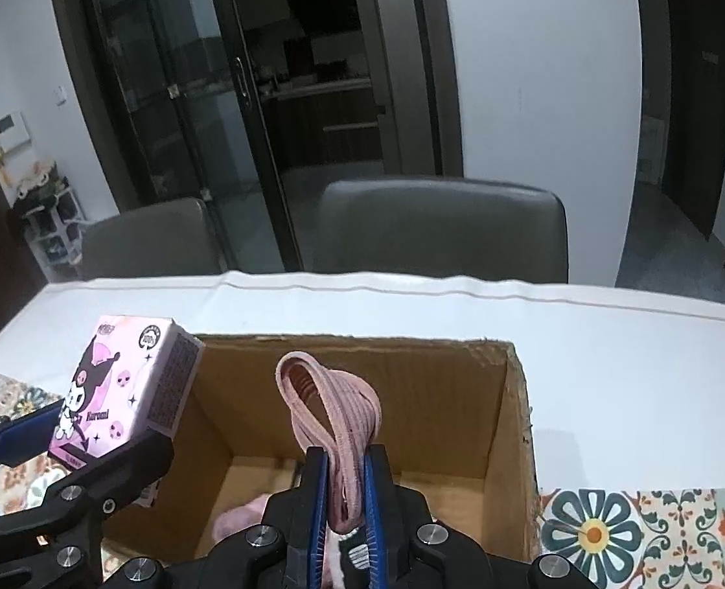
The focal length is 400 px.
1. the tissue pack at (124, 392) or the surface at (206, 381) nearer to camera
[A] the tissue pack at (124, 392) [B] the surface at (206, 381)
[A]
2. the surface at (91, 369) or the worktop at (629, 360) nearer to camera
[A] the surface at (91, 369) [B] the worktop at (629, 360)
[A]
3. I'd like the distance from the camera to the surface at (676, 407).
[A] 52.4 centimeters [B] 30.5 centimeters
[B]
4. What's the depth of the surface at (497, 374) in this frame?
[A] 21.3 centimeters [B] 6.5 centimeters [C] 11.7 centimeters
[A]
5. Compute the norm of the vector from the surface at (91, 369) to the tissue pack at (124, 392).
2.6 centimeters
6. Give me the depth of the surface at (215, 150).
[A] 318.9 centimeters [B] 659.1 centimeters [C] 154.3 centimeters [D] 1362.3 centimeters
[C]
